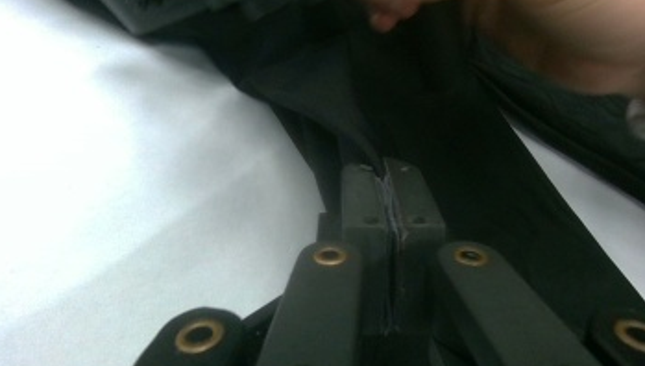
**what is distance of point (479,158) to the camera
In cm, please. Digits only.**
18.9

**what is distance of point (226,267) to the camera
In cm, please. Digits only.**
13.4

**what is distance of point (575,239) to the camera
In cm, please. Digits only.**
17.7

**what is distance of point (15,346) to the camera
In cm, please. Digits only.**
10.8

**what is distance of point (464,252) to the camera
In cm, please. Digits only.**
7.3

